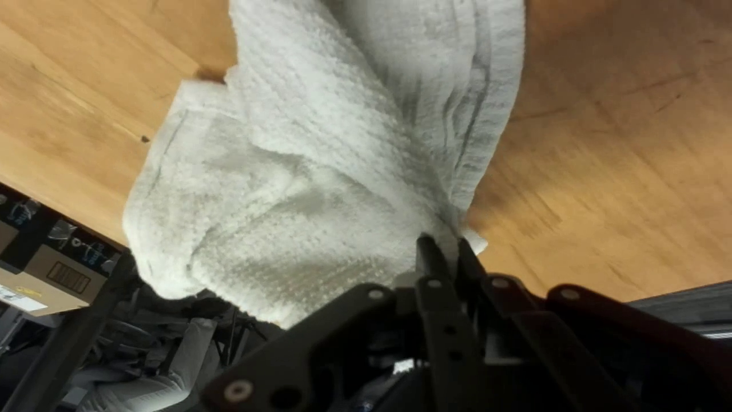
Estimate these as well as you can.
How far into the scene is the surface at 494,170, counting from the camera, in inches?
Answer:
About 8.4 in.
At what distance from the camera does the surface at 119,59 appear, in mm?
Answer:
Roughly 204 mm from the viewpoint.
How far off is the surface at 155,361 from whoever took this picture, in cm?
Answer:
Roughly 326.2 cm from the viewpoint.
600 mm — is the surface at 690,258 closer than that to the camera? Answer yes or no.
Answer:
Yes.
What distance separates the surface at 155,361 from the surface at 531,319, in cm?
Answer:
Roughly 376.3 cm in a straight line.
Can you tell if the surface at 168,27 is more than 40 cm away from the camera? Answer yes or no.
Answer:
No.
